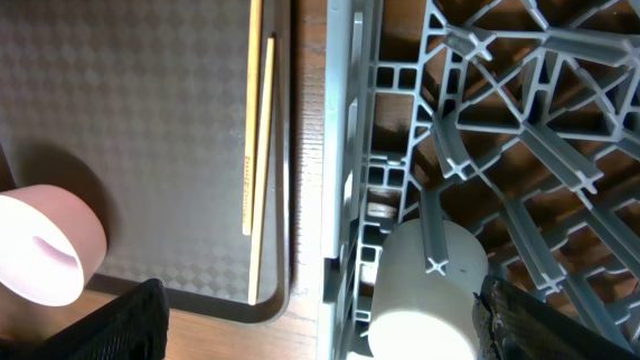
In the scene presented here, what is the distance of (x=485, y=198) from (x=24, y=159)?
406 millimetres

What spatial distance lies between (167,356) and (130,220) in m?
0.186

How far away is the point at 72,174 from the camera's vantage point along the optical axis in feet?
1.093

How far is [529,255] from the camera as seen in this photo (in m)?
0.195

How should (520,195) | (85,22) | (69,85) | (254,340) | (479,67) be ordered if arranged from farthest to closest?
(254,340)
(69,85)
(85,22)
(520,195)
(479,67)

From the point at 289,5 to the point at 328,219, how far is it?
0.144 metres

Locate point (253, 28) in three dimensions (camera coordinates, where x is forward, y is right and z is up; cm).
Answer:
(24.1, -4.4, 10.1)

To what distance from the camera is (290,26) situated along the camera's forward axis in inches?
9.32

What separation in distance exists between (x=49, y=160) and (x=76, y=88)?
8.5 cm

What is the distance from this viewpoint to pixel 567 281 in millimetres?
252

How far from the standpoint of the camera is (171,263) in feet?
1.157

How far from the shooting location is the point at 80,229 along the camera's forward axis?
321 millimetres

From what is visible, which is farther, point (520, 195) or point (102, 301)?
point (102, 301)

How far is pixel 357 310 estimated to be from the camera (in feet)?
0.982

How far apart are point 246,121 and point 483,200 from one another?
0.181 meters

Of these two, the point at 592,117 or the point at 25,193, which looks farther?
the point at 25,193

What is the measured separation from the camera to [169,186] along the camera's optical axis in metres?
0.314

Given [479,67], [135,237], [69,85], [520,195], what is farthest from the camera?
[135,237]

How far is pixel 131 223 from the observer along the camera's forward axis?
34.2cm

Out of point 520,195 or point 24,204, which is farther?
point 24,204

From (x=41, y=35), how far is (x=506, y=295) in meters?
0.356

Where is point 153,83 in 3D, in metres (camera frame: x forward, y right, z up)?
(0.277, -0.128, 0.075)

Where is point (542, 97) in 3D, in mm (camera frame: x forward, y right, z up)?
(213, 130, 48)
